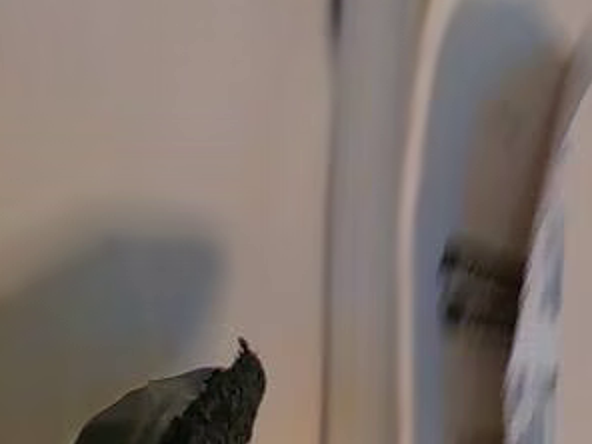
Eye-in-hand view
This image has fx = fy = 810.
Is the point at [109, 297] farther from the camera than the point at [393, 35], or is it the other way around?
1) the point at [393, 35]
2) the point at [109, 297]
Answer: 1
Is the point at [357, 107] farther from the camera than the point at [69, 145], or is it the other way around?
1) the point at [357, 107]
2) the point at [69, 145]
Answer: 1
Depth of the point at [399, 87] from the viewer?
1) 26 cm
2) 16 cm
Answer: 2
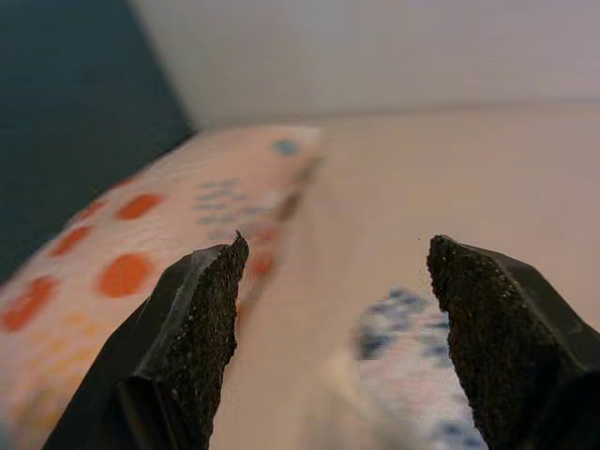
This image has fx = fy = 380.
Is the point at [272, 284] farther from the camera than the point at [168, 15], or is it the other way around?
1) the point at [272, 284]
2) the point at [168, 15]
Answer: 2
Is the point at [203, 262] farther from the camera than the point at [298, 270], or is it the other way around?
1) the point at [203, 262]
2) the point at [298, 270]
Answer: 2
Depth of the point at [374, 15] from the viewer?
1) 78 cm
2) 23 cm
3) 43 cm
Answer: 1
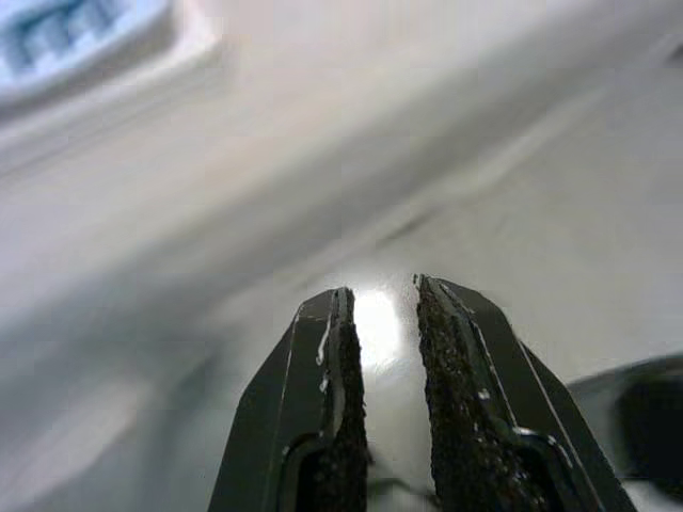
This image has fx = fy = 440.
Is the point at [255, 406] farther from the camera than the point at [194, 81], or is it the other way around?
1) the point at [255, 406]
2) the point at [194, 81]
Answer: 2
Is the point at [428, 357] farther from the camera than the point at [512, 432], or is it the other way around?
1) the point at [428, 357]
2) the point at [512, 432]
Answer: 1
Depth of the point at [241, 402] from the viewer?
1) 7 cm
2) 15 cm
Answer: 1
